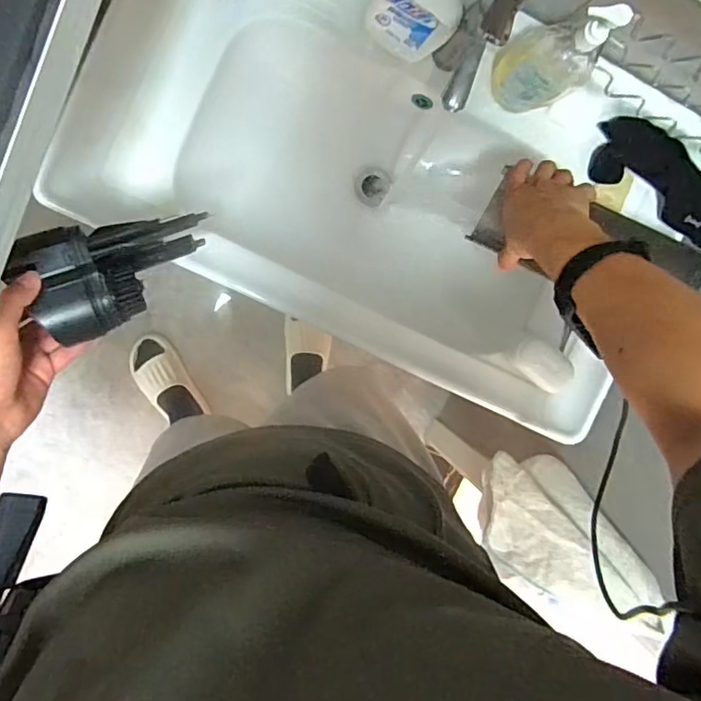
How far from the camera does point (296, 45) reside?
735 millimetres

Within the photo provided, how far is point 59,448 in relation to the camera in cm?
144.0

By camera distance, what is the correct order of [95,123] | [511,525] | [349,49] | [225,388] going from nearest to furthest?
[95,123] → [349,49] → [511,525] → [225,388]

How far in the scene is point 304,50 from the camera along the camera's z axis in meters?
0.740

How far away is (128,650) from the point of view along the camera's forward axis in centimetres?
26.2

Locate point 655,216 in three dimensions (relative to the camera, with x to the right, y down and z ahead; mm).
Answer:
(440, -199, 817)

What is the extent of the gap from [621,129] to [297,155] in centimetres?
46.2

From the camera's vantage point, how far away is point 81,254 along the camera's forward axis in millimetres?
467

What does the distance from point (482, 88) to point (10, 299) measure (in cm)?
66.4

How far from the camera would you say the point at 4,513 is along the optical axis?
41.4 cm

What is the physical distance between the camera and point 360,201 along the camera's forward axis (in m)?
0.874

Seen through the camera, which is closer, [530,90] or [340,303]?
[530,90]

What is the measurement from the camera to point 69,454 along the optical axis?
144.9cm

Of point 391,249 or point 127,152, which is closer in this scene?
point 127,152

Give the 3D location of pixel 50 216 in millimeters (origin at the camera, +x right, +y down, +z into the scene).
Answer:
(-375, -168, 641)

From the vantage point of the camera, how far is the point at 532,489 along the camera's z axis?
0.964 m

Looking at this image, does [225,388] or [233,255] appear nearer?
[233,255]

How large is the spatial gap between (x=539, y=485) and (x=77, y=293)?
828 millimetres

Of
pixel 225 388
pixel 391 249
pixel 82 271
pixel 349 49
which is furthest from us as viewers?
pixel 225 388

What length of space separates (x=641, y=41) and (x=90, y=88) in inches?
26.46

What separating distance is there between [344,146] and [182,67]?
0.267 meters

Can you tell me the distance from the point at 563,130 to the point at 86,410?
4.302 feet

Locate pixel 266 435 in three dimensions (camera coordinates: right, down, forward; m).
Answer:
(-0.081, 0.078, 0.514)
